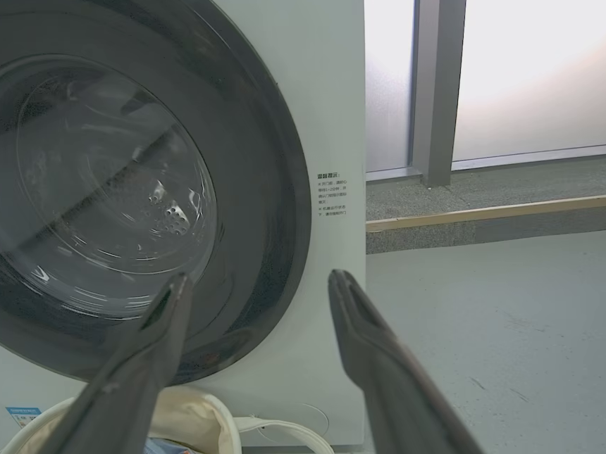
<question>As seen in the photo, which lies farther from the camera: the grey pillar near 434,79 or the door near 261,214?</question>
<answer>the grey pillar</answer>
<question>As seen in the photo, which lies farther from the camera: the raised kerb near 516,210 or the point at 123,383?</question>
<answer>the raised kerb near 516,210</answer>
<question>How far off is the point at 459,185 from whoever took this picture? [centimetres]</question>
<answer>131.7 cm</answer>
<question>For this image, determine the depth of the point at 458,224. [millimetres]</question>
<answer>1135 mm</answer>
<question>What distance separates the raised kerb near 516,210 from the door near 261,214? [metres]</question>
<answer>1.042 m</answer>
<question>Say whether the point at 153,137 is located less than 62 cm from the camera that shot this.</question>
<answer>yep</answer>
